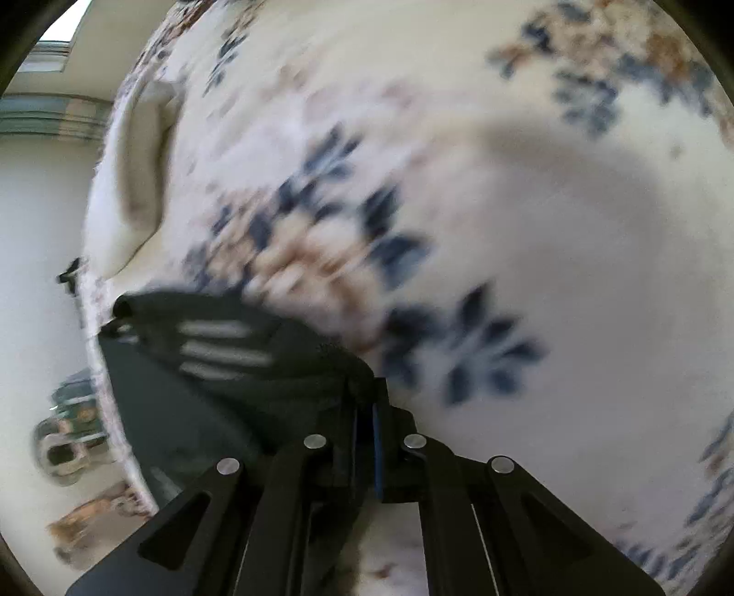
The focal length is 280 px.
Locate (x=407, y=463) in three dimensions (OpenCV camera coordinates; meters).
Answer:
(0.013, 0.045, 0.074)

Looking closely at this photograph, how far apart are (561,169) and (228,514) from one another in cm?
16.9

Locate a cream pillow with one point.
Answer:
[141, 183]

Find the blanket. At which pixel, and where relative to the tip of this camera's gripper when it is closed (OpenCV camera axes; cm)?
[527,206], offset (6.8, -8.1, -3.0)

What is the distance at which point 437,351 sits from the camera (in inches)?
4.65

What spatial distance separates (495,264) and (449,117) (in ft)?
0.26

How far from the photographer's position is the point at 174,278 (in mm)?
223

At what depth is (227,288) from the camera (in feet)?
0.60

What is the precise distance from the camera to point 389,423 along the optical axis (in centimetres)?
8.9

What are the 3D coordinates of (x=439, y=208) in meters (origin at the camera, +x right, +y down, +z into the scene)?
(0.034, -0.046, 0.117)

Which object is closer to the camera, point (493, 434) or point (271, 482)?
point (271, 482)

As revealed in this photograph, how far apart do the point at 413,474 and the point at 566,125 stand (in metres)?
0.16

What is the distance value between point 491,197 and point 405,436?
101 millimetres

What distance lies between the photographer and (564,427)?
91 mm

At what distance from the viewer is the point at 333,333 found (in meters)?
0.14

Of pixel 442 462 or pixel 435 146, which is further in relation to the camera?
pixel 435 146

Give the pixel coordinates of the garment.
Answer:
[220, 348]

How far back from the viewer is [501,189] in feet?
0.34

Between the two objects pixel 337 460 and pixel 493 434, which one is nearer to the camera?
pixel 337 460

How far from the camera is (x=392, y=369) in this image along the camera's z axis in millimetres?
127
